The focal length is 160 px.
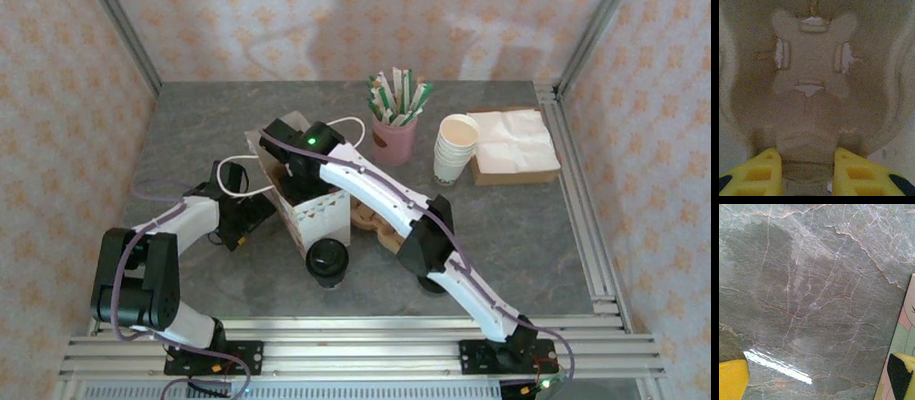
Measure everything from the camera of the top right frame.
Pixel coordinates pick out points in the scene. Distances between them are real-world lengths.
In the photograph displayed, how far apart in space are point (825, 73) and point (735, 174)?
3.19 inches

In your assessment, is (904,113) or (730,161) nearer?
(904,113)

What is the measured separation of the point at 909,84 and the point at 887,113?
0.018 m

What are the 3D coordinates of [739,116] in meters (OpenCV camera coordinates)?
(-0.041, 0.010, 0.083)

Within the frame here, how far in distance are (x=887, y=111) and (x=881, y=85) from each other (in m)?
0.014

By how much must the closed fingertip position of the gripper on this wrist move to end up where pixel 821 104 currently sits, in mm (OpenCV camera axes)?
(7, -30, 10)

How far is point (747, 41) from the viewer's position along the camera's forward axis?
0.078 m

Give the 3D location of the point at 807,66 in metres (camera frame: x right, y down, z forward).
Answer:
(-0.007, -0.022, 0.112)

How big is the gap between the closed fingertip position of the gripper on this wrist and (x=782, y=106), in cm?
3.5

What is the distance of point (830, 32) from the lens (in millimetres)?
106

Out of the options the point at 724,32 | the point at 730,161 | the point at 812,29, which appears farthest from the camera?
the point at 730,161

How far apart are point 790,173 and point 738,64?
63 mm

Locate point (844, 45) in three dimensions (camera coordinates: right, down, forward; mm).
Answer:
(19, -35, 109)

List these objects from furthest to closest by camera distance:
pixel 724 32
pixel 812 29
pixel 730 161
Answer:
pixel 730 161, pixel 812 29, pixel 724 32

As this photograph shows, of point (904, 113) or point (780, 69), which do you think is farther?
point (780, 69)

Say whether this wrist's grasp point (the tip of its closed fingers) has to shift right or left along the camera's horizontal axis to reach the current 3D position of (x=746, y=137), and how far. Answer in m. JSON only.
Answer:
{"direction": "left", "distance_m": 0.033}

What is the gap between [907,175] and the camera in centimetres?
14.2

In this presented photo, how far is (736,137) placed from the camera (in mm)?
81

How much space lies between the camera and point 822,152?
85mm

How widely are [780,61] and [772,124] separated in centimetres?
4.4

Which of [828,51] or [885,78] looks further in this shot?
[828,51]

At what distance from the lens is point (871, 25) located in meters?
0.089

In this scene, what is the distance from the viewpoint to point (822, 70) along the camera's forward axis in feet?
0.373

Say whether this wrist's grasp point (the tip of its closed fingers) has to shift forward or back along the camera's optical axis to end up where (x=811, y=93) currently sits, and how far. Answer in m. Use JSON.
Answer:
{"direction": "forward", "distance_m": 0.019}

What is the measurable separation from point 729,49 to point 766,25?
3.2 centimetres

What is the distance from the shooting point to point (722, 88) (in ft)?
0.244

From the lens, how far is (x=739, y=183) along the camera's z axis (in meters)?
0.057
